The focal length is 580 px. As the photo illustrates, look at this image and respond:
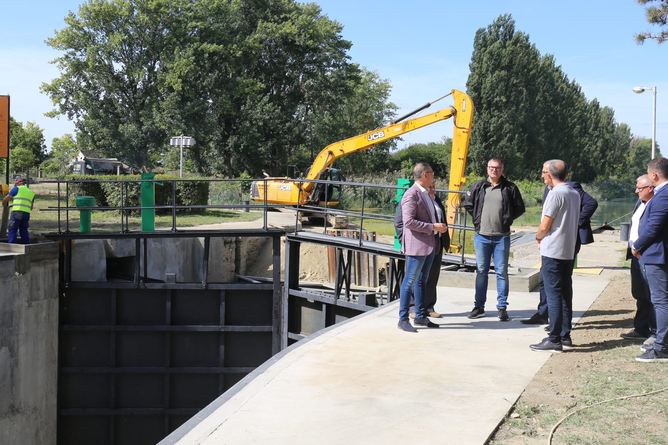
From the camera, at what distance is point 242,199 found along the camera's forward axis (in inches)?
1033

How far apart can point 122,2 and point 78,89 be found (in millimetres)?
6496

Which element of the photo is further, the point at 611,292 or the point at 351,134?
the point at 351,134

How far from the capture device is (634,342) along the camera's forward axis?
20.0 feet

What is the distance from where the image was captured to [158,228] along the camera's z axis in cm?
1649

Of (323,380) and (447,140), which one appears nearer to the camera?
(323,380)

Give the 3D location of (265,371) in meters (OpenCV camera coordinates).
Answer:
(-0.61, 1.32, 5.13)

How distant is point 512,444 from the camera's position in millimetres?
3717

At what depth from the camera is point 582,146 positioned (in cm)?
6391

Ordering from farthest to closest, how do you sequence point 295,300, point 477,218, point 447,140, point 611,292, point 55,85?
point 447,140, point 55,85, point 295,300, point 611,292, point 477,218

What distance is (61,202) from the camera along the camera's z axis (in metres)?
24.6

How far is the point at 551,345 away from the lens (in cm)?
580

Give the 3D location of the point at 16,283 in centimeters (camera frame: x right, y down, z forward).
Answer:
(-548, 106, 972)

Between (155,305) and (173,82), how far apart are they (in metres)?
28.1

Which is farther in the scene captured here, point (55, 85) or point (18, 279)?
point (55, 85)

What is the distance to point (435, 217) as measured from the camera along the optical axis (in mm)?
6928

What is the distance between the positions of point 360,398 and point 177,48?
37018 millimetres

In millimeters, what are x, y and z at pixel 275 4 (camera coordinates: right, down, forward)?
(-4442, -16466, 42769)

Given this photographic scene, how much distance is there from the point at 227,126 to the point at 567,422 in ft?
131

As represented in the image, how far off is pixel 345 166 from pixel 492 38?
56.6 ft

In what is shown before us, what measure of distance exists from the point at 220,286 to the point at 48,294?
326 centimetres

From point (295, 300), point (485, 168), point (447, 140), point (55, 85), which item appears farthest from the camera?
point (447, 140)

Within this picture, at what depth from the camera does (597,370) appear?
521cm
